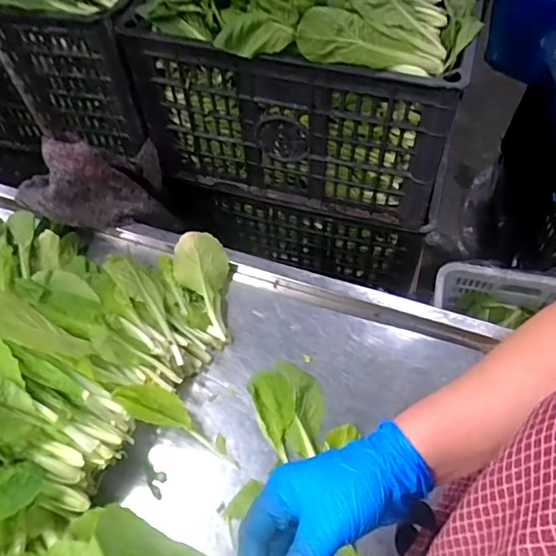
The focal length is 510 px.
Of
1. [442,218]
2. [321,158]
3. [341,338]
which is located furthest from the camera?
[442,218]

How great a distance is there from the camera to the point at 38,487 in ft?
1.456

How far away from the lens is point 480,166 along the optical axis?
1710 mm

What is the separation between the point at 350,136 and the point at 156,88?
29.5 cm

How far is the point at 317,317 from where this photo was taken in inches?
24.84

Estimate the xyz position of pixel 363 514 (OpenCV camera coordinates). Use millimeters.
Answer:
(56, 156, 338)

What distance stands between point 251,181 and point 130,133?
22.1 cm

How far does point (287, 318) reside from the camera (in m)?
0.629

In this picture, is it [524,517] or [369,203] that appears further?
[369,203]

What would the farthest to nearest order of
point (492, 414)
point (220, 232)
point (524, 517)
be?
point (220, 232) → point (492, 414) → point (524, 517)

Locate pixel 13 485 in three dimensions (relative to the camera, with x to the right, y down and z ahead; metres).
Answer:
(-0.225, 0.176, 0.436)

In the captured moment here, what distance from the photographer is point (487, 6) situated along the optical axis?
3.432 ft

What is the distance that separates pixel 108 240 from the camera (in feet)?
2.297

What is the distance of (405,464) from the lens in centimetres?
35.0

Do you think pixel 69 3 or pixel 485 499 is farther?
pixel 69 3

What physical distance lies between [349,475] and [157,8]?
0.599 meters

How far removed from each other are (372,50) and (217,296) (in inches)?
13.76

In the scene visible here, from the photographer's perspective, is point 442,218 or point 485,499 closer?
point 485,499

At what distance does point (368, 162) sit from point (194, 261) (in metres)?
0.310

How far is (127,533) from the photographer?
309 millimetres

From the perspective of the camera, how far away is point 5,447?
0.447 metres

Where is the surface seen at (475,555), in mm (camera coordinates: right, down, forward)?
(105, 148, 274)

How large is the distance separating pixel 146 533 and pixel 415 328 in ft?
1.307
